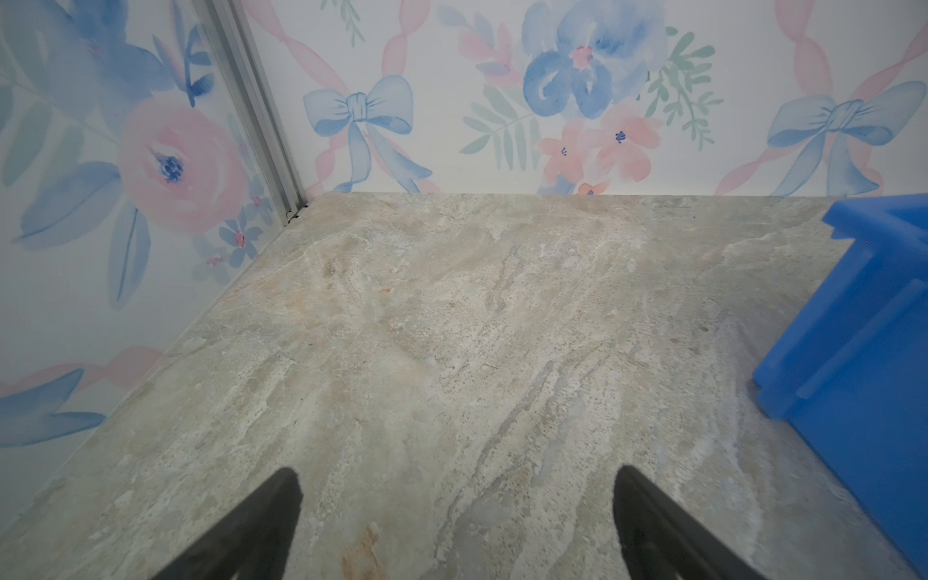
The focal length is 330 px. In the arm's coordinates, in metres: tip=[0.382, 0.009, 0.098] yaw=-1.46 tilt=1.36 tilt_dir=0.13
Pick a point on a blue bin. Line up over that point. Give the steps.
Blue bin: pixel (842, 375)
Spot straight below the gripper: (466, 576)
Error right in the image ≈ 0.190 m
Error up in the image ≈ 0.059 m
Image right, in the arm's axes = (cos(yaw), sin(yaw)) = (cos(-1.46), sin(-1.46)) = (0.111, -0.994)
Image up, in the arm's axes = (-sin(yaw), cos(yaw)) = (0.994, 0.111)
Move = error right × image right + error up × image up = 0.190 × (0.111, -0.994) + 0.059 × (0.994, 0.111) = (0.080, -0.182) m
New position = tip + move = (0.382, 0.009) + (0.080, -0.182) = (0.462, -0.173) m
Distance to move = √(0.080² + (-0.182)²) = 0.199 m
Already lined up (within 0.02 m)? 0.199 ≥ 0.02, so no
